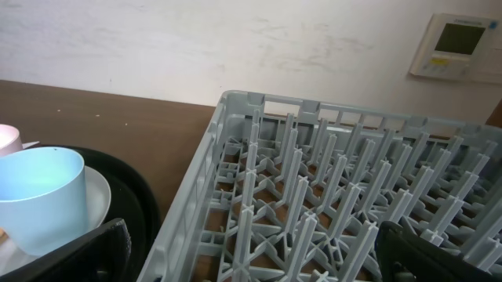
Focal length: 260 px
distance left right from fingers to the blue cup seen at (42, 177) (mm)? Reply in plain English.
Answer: The lateral move that lines the hand up with the blue cup seen at (42, 177) is 209 millimeters to the left.
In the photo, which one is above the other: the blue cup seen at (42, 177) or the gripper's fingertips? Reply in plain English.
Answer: The blue cup seen at (42, 177) appears above the gripper's fingertips in the photo.
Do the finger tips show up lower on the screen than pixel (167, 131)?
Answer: Yes.
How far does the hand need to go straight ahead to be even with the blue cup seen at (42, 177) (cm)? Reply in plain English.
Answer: Projected onto the approach axis, the distance from the fingertips to the blue cup seen at (42, 177) comes to 14.3 centimeters.
